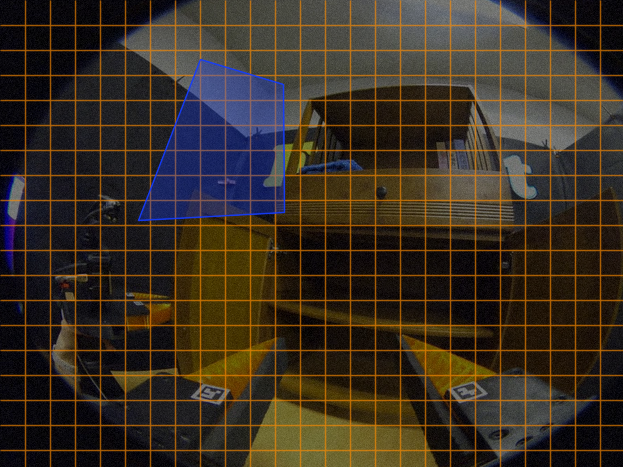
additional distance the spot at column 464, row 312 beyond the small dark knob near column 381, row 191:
0.085 m
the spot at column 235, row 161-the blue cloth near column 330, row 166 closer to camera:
the blue cloth near column 330, row 166
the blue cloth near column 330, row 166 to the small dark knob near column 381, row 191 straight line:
0.212 m
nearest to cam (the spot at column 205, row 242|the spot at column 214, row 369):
the spot at column 214, row 369
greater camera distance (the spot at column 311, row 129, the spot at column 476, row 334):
the spot at column 311, row 129
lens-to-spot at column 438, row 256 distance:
0.703 m
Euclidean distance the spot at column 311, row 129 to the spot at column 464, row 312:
1.296 m
